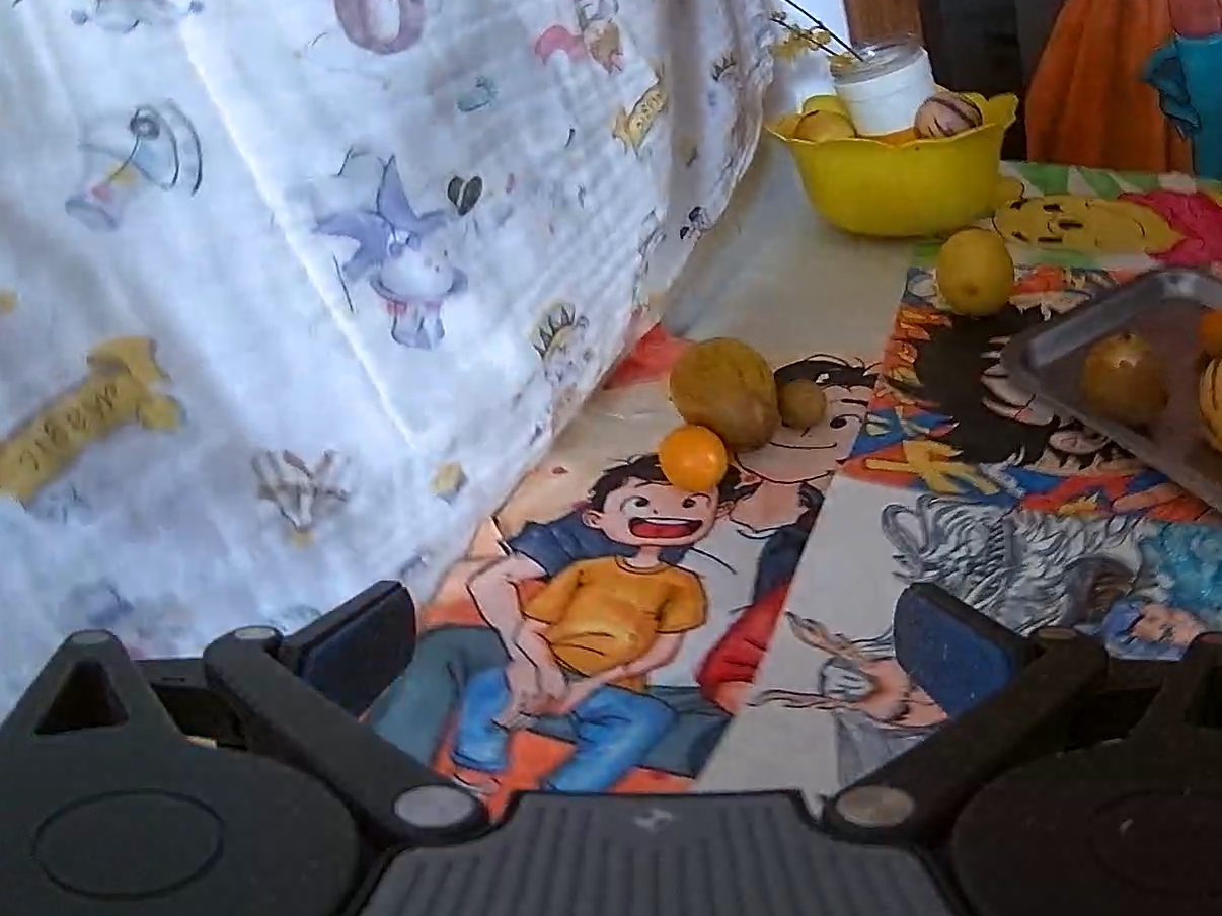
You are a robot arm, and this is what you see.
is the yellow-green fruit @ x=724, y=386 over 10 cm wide No
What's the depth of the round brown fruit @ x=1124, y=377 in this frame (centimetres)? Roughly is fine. It's about 32 cm away.
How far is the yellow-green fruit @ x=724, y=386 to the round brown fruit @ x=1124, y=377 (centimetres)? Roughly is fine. My estimate is 21 cm.
